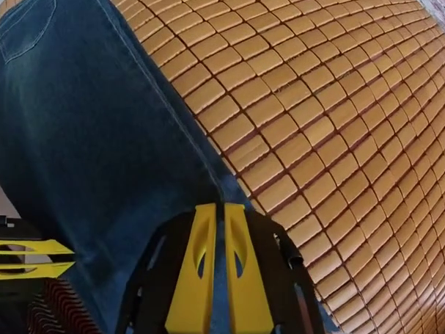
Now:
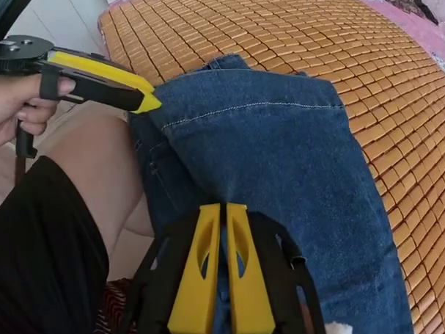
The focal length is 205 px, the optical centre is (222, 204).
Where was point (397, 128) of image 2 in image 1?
[306, 52]
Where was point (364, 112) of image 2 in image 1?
[246, 37]
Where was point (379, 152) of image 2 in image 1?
[262, 92]
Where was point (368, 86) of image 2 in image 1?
[263, 1]
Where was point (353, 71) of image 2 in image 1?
out of view
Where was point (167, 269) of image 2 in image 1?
on the gripper
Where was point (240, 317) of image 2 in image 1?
on the gripper
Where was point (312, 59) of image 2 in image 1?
out of view
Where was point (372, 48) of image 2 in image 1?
out of view
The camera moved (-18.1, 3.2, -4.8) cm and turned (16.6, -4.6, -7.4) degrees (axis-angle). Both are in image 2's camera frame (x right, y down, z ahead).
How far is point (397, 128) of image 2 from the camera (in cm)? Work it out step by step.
Match in image 1: (306, 52)
Lens distortion: too large to triangulate
Depth ≈ 27.5 cm
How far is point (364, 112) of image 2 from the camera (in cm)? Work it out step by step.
Match in image 1: (246, 37)
Lens distortion: too large to triangulate
Depth ≈ 28.7 cm
